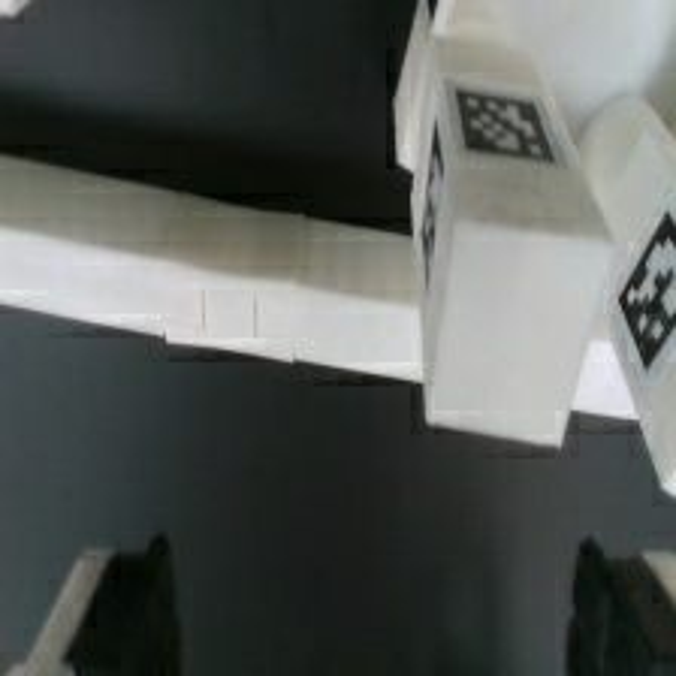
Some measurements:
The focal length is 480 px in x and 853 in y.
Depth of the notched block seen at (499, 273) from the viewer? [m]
Approximately 0.092 meters.
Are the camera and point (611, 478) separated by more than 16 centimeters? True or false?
True.
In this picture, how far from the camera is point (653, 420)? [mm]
Approximately 125 millimeters.
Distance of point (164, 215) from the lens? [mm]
Approximately 188 millimeters.
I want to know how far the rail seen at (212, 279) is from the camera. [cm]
Approximately 17.6 centimeters.
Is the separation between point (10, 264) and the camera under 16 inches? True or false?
True.
